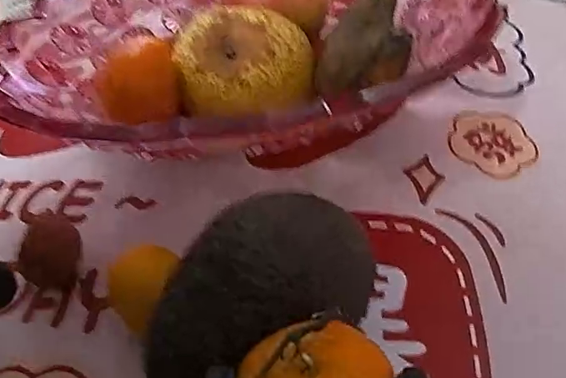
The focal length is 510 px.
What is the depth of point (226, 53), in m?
0.229
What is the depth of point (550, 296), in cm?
19.2
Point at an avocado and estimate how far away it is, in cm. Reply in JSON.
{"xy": [278, 258], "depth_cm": 14.4}
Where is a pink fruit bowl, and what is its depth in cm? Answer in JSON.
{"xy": [42, 58], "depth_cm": 24.7}
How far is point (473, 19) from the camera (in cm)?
22.2
